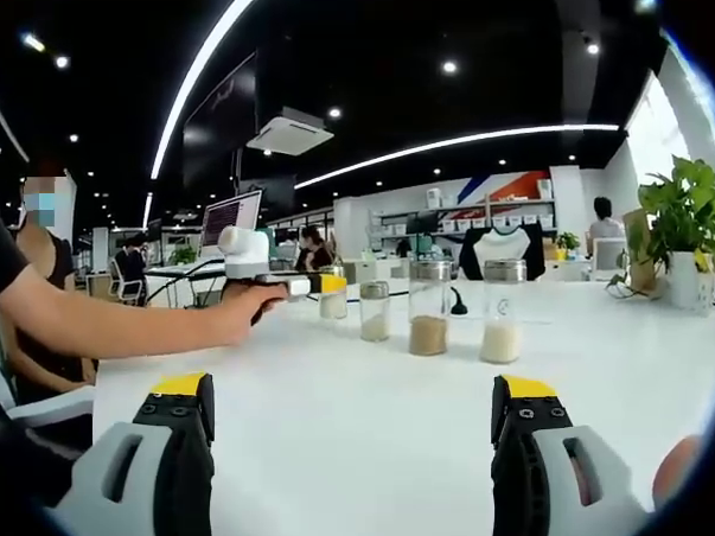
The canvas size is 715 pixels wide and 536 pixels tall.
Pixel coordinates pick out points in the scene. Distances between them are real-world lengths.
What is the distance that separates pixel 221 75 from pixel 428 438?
3.171m

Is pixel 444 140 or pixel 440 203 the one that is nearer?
pixel 444 140

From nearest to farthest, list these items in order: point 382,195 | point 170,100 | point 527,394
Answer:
point 527,394 < point 170,100 < point 382,195

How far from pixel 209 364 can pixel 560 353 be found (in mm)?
454

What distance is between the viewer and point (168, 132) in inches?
79.83

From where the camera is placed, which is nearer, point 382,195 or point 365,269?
point 365,269

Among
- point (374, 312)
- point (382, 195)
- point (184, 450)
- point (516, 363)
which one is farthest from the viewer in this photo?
point (382, 195)

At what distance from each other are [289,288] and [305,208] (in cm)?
567.1

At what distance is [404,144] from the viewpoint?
4.040m

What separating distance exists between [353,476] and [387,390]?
0.115 metres

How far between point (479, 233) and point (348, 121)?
3.055 metres

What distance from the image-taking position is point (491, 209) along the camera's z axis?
435.2 cm

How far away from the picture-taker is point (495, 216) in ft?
14.053

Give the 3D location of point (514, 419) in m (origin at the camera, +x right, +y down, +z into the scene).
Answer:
(0.058, 0.056, 0.067)

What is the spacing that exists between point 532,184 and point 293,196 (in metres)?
4.570

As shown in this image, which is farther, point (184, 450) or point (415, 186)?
point (415, 186)

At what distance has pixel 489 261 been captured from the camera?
10.40 inches

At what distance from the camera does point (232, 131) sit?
631 mm

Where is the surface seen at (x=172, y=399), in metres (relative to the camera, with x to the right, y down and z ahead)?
(-0.078, 0.056, 0.073)

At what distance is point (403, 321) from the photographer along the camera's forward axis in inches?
18.36

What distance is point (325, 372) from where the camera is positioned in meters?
0.268

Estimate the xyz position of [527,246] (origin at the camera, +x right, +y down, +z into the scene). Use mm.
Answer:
(743, -95, 913)

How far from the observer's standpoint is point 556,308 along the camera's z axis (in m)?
0.425
